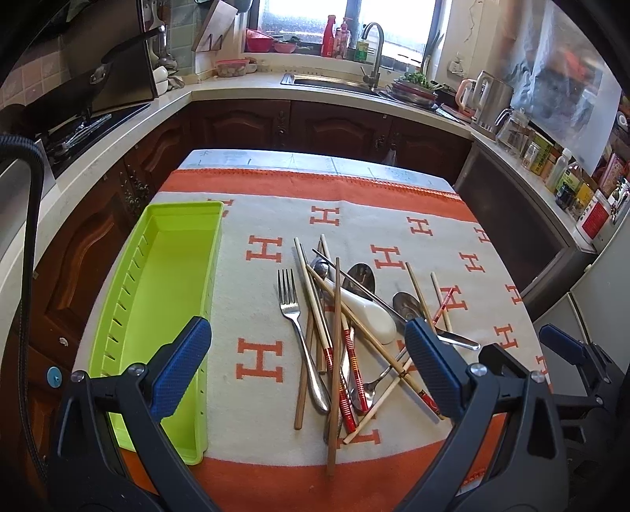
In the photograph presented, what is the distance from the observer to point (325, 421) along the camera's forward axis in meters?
0.184

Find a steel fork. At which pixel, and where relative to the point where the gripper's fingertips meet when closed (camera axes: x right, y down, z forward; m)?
(293,315), offset (-0.016, 0.040, 0.128)

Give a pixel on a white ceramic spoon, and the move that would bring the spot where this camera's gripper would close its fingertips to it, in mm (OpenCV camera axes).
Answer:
(370,315), offset (67, 39, 120)

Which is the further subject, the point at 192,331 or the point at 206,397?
the point at 206,397

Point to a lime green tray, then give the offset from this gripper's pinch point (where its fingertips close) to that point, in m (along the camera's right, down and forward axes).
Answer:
(165, 299), offset (-0.167, 0.026, 0.112)

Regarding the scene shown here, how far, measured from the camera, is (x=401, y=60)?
1019 mm

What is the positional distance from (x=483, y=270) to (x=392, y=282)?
204 millimetres

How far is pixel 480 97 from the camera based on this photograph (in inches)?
28.84

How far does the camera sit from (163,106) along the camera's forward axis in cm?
49.0

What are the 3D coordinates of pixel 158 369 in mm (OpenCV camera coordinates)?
(-53, 43, 65)

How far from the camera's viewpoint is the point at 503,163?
0.598m

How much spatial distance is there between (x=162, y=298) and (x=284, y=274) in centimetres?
15.4

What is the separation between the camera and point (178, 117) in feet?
1.981

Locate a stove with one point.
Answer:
(79,129)

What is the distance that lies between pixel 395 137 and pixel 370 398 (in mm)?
866

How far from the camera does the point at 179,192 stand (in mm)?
384

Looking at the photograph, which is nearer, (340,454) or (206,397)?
(340,454)

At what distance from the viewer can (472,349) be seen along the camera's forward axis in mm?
210

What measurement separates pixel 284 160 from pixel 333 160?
0.116 metres

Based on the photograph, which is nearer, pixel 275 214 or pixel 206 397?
pixel 206 397

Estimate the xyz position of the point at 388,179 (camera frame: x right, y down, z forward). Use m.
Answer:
(0.182, -0.157, 0.518)
